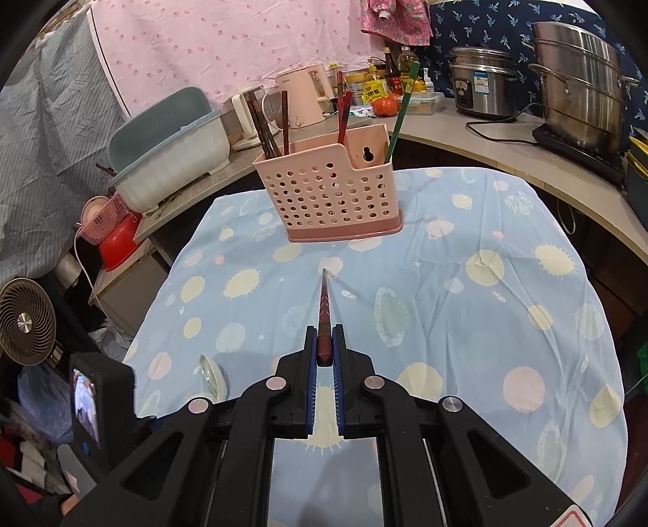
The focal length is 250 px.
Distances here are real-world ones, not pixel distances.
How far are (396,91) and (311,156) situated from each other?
967 millimetres

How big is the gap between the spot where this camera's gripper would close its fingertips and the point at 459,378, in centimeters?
14.7

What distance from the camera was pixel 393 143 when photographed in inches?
10.37

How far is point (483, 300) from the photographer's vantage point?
0.758 feet

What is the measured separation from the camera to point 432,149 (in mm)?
563

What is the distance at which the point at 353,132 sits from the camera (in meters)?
0.310

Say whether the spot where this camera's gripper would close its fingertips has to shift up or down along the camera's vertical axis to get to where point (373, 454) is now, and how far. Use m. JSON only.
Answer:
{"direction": "down", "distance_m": 0.117}

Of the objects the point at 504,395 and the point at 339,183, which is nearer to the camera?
the point at 504,395

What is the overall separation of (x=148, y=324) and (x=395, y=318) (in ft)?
1.357

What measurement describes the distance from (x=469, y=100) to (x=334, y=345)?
883mm

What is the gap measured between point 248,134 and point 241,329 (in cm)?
72.7

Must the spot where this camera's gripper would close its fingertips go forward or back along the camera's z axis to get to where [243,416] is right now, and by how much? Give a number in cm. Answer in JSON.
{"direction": "back", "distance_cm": 6.8}

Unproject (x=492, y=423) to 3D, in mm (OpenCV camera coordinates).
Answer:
(140, 127, 148)

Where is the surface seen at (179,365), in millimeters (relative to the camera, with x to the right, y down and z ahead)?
(-202, 127, 287)

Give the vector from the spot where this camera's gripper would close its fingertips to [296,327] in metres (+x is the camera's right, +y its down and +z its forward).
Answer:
(-0.035, 0.027, 0.157)

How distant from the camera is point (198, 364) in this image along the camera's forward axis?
0.930 feet

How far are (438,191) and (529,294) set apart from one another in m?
0.236

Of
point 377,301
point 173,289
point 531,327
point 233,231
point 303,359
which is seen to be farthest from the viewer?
point 233,231

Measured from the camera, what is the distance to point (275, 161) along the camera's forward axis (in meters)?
0.304

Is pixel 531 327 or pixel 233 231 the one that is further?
pixel 233 231

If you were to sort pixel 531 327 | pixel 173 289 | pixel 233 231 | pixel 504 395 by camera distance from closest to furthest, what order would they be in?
pixel 504 395 → pixel 531 327 → pixel 173 289 → pixel 233 231

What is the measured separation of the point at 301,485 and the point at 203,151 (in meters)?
0.787

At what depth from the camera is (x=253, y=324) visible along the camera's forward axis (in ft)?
1.011

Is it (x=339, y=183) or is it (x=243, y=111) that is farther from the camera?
(x=243, y=111)

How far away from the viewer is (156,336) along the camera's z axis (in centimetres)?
33.6

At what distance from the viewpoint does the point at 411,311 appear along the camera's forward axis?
10.10 inches

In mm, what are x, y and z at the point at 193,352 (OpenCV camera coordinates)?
(-183, 109, 299)
